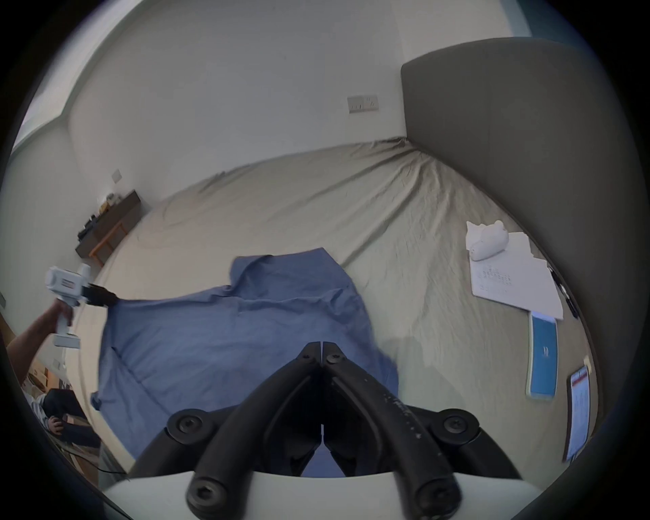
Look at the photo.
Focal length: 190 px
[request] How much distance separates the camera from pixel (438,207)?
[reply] About 42.1 cm.
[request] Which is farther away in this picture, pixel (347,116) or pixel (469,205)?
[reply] Pixel (347,116).
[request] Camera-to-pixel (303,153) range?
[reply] About 102.7 cm.
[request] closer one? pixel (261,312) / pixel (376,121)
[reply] Pixel (261,312).
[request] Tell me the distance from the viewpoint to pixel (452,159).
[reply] About 55.5 cm.
